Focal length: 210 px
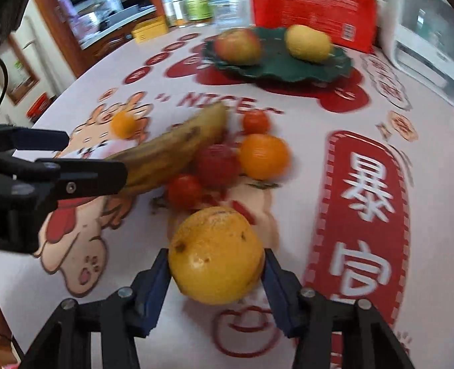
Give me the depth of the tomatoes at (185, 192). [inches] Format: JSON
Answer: {"estimate_in": 5.6}
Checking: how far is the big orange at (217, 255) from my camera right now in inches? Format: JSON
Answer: {"estimate_in": 3.4}
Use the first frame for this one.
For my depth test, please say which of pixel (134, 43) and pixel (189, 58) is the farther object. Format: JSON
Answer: {"estimate": "pixel (134, 43)"}
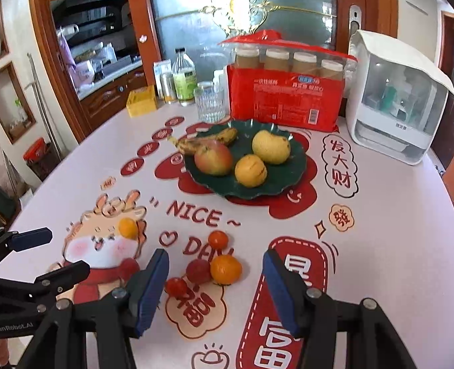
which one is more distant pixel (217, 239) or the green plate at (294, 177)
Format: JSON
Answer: {"estimate": "green plate at (294, 177)"}
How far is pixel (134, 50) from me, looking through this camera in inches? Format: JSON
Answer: {"estimate_in": 59.8}
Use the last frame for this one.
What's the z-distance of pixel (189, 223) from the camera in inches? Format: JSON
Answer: {"estimate_in": 12.2}
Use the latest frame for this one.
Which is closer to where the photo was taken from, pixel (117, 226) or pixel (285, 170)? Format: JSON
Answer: {"estimate": "pixel (117, 226)"}
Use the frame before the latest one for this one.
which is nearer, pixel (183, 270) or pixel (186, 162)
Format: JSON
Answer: {"estimate": "pixel (183, 270)"}
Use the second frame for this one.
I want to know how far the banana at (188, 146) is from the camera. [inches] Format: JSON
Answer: {"estimate_in": 14.9}
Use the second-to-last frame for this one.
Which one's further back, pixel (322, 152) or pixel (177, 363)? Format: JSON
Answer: {"estimate": "pixel (322, 152)"}
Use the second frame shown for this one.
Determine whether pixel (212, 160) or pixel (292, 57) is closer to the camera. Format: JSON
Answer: {"estimate": "pixel (212, 160)"}
